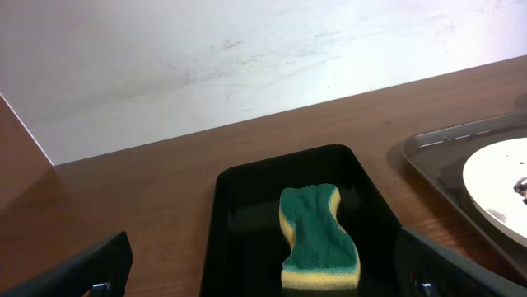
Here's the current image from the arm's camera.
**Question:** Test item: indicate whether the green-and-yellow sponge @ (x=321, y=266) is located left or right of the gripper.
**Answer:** Right

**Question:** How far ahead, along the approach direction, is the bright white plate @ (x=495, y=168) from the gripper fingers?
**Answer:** About 202 millimetres

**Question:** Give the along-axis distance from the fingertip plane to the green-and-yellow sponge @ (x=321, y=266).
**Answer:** About 91 millimetres

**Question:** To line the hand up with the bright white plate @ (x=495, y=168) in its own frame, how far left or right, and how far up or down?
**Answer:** Right by 274 millimetres, down by 86 millimetres

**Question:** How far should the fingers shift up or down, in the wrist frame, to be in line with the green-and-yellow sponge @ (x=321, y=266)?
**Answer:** Down by 120 millimetres

